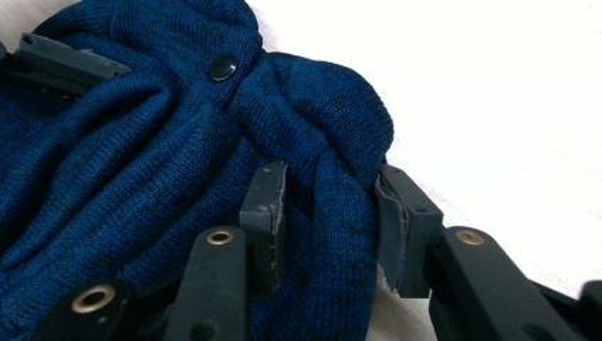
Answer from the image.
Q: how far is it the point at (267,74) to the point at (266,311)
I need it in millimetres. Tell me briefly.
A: They're about 72 mm apart.
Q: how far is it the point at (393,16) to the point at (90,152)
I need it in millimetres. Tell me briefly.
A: They're about 137 mm apart.
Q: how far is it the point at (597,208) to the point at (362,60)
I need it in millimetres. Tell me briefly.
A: They're about 104 mm apart.
